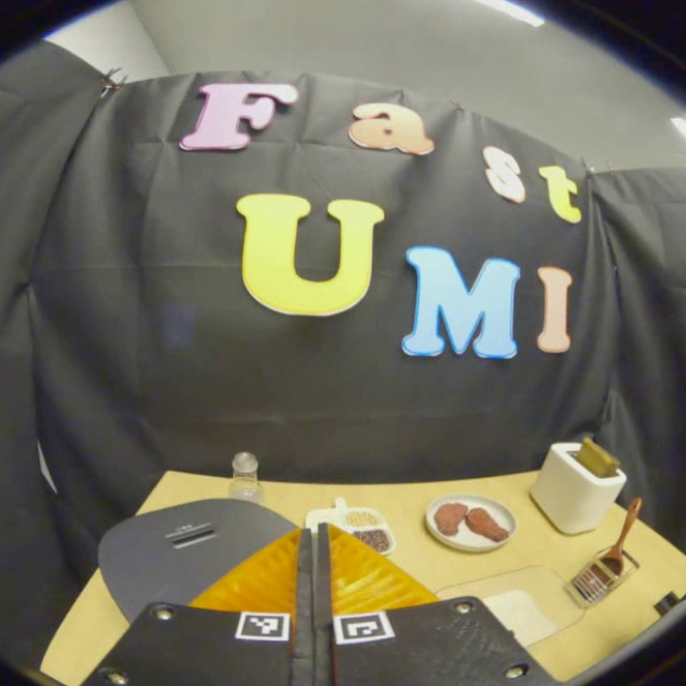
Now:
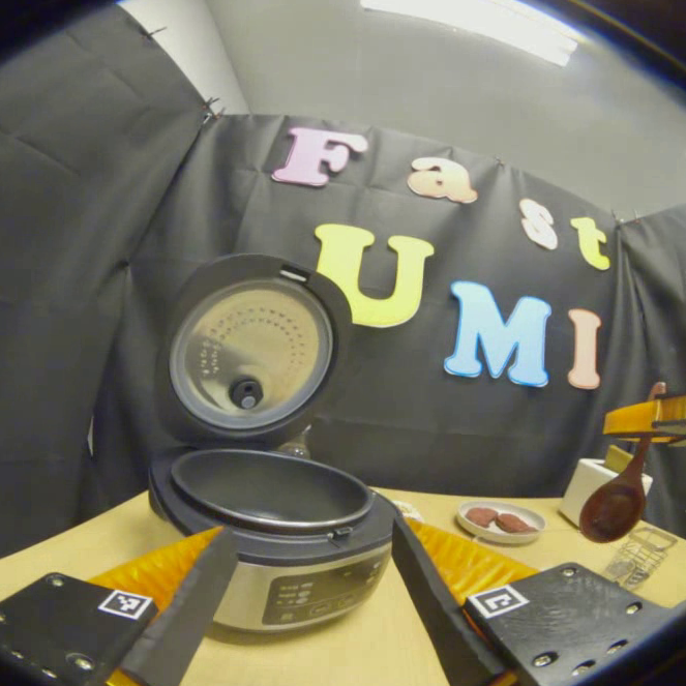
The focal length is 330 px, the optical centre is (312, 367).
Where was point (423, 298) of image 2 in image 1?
[374, 273]
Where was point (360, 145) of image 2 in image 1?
[289, 95]
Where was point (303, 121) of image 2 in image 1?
[219, 76]
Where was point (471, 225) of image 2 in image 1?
[427, 179]
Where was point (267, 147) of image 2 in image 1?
[173, 112]
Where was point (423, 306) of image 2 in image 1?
[375, 283]
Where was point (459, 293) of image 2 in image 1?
[416, 261]
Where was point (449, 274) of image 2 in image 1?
[403, 240]
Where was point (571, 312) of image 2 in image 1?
[541, 271]
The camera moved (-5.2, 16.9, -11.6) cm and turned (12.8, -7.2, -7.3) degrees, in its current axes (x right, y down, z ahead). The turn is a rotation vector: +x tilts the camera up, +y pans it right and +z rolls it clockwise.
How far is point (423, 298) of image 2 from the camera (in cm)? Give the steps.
In image 1: (374, 273)
Lens distortion: too large to triangulate
Estimated depth ≈ 91.6 cm
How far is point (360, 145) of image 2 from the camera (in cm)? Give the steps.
In image 1: (289, 95)
Lens distortion: too large to triangulate
Estimated depth ≈ 97.6 cm
